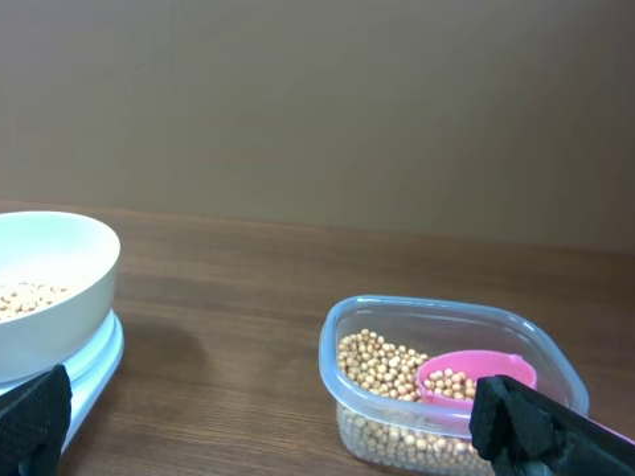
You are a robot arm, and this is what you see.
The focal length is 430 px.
fingers to the bowl at 35,246 forward along the gripper's pointing direction: 27 cm
the bowl at 35,246 side-to-side offset from the jaws: Left: 22 cm
the pink scoop along-axis distance ahead of gripper: 17 cm
left or right from the gripper to the pink scoop: Right
